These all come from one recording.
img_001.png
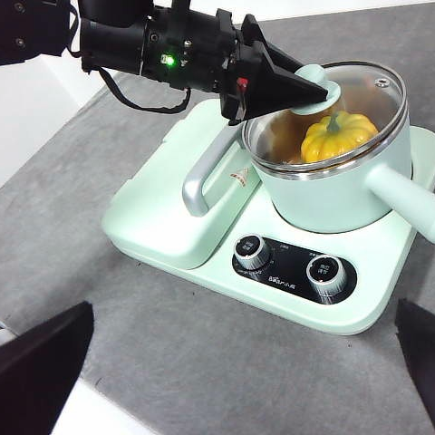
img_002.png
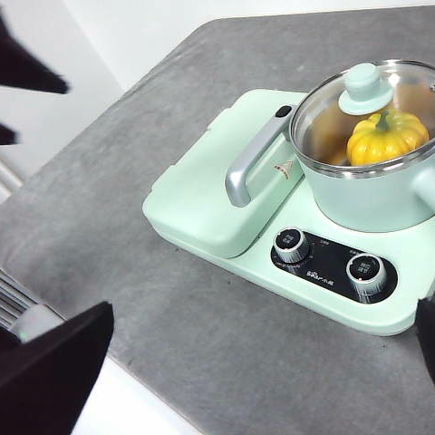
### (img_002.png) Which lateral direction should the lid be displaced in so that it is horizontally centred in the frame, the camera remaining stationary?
Left

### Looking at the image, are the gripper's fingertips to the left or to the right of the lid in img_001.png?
Left

